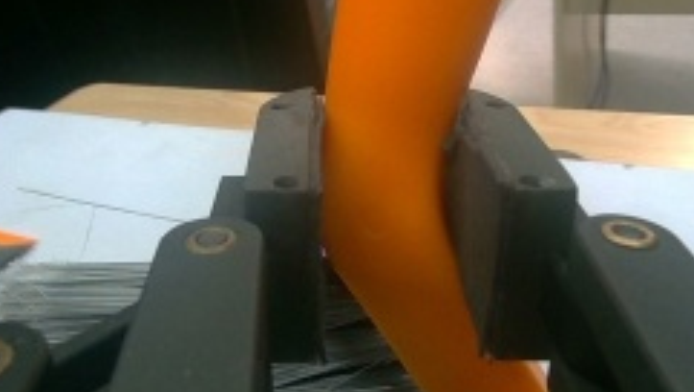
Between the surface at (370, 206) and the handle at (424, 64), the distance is 1 in.
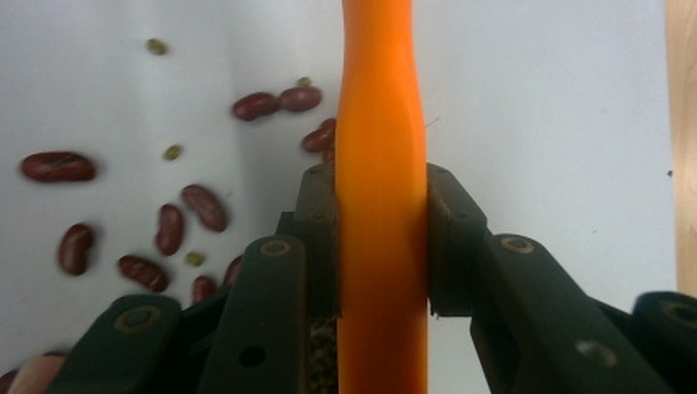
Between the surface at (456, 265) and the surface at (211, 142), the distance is 4 in.
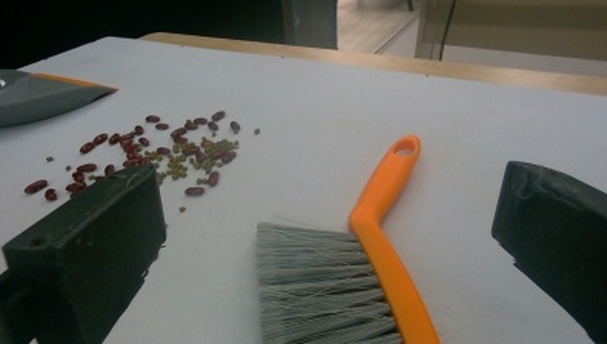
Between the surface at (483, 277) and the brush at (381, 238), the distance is 2 in.
